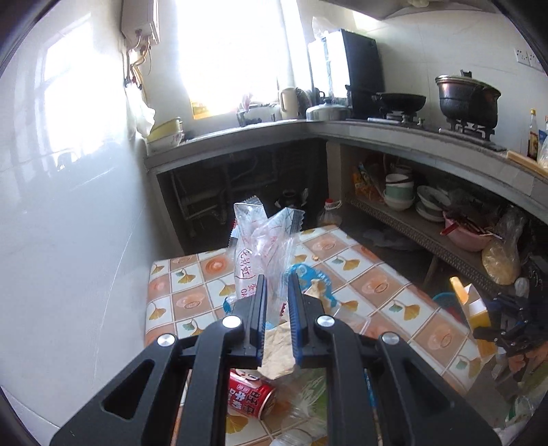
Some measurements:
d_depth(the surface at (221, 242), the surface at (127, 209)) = 91cm
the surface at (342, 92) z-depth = 118cm
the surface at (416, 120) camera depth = 66cm
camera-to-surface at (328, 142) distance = 104cm
